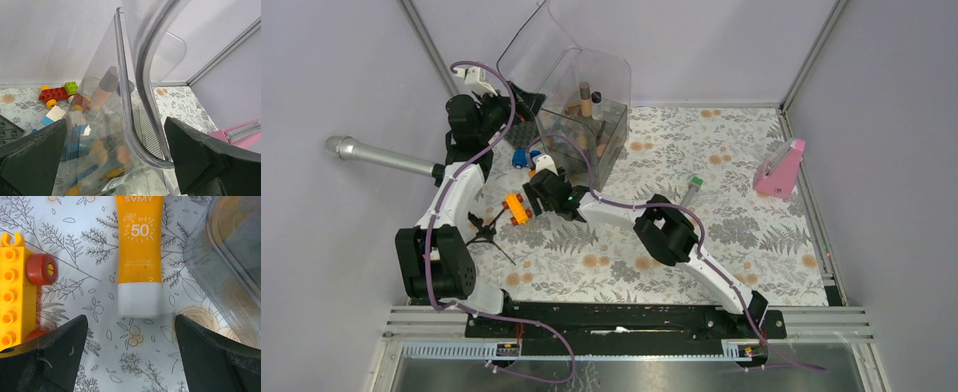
Looking through the camera, the surface at (47, 88) is about 469 mm away.
Of the two, the surface at (25, 85) and the surface at (232, 118), the farther is the surface at (232, 118).
Comparing the surface at (221, 150) and the surface at (6, 96), the smaller distance from the camera belongs to the surface at (221, 150).
Of the two, the surface at (75, 19) and the surface at (206, 123), the one nearest the camera is the surface at (75, 19).
The distance separating the surface at (206, 123) and the surface at (47, 88) is roughly 693 mm.
